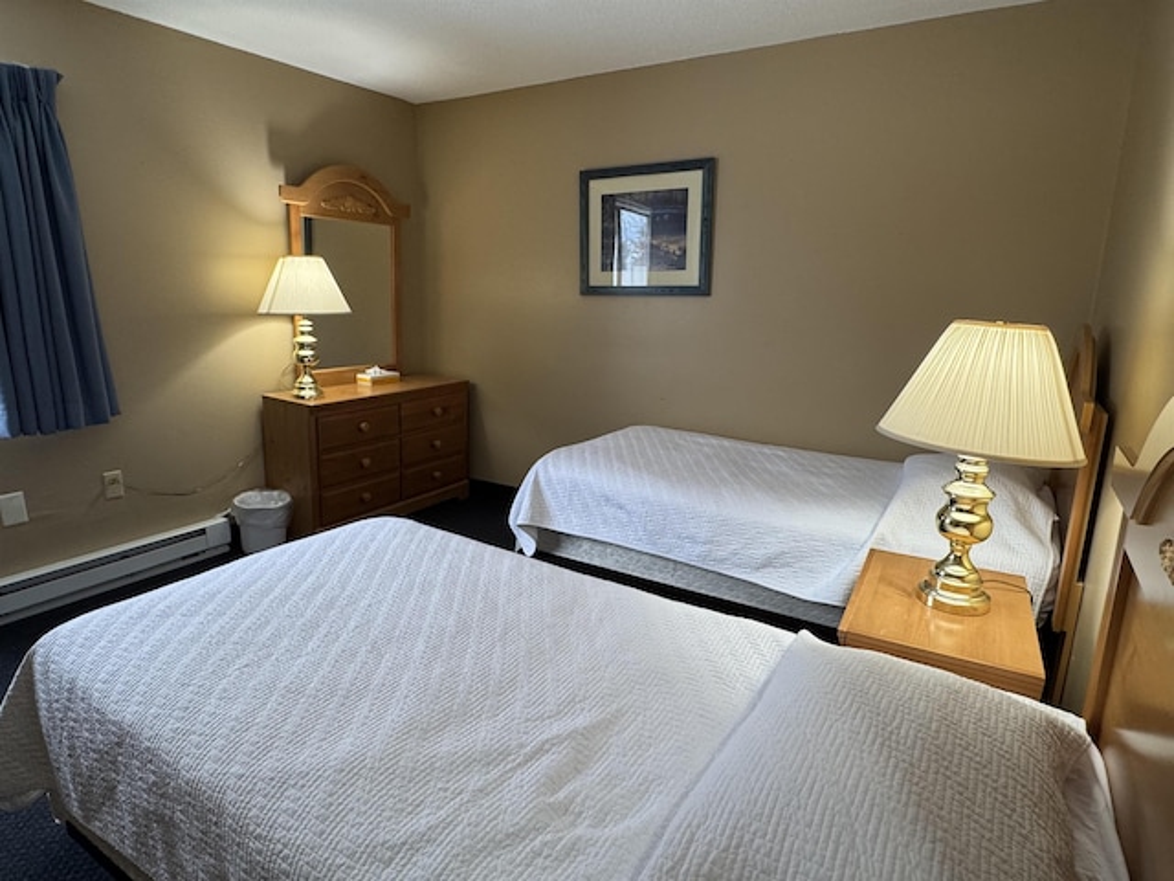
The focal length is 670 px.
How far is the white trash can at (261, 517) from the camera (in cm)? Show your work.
Edge pixels: (259, 488), (259, 552)
Actual span ≈ 31.3 cm
Apparent span = 552 − 488 = 64 px
Depth = focal length × actual span / apparent span = 670 × 31.3 / 64 = 327.7 cm
